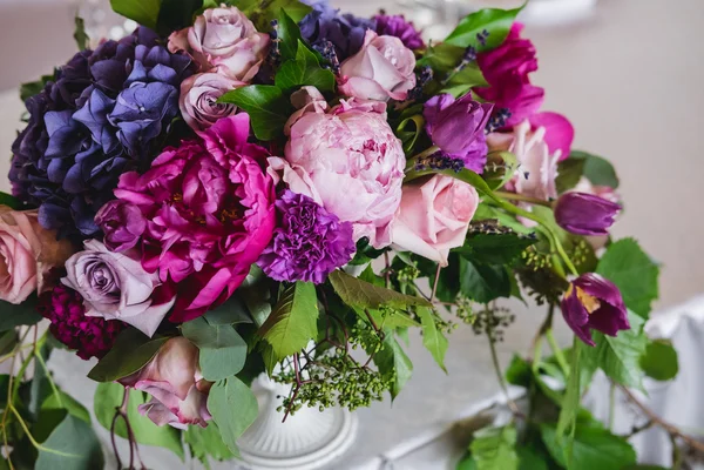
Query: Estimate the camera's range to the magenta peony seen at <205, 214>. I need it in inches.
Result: 28.0
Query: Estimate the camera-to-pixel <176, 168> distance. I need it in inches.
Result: 27.9
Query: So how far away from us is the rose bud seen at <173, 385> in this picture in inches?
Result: 29.6
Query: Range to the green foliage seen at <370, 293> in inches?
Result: 29.5
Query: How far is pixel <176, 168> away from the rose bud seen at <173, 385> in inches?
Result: 6.3
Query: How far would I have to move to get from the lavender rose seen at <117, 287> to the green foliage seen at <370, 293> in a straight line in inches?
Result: 7.0
